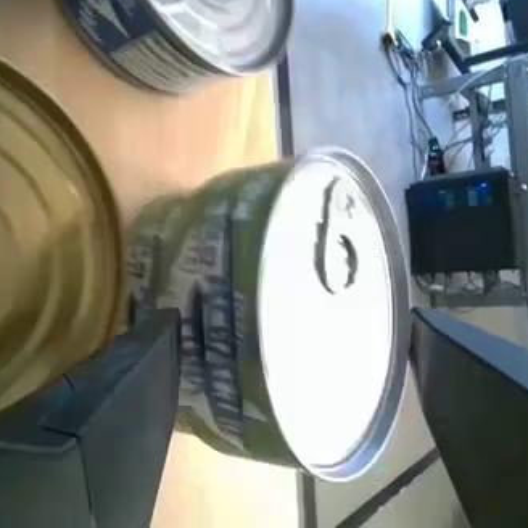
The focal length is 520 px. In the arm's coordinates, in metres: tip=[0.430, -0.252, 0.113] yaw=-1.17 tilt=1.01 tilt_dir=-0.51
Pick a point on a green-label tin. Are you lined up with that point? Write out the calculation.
Green-label tin: at (284, 335)
Going straight down, the gripper lands at: (271, 328)
Offset right in the image ≈ 0.006 m
Offset up in the image ≈ -0.001 m
Image right, in the arm's axes = (cos(yaw), sin(yaw)) = (cos(-1.17), sin(-1.17)) = (0.390, -0.921)
Image up, in the arm's axes = (-sin(yaw), cos(yaw)) = (0.921, 0.390)
Move = offset right × image right + offset up × image up = 0.006 × (0.390, -0.921) + (-0.001) × (0.921, 0.390) = (0.001, -0.006) m
Target = tip + move = (0.430, -0.252) + (0.001, -0.006) = (0.431, -0.258) m
Distance to move = √(0.001² + (-0.006)²) = 0.006 m
Lined up (within 0.02 m)? 0.006 < 0.02, so yes
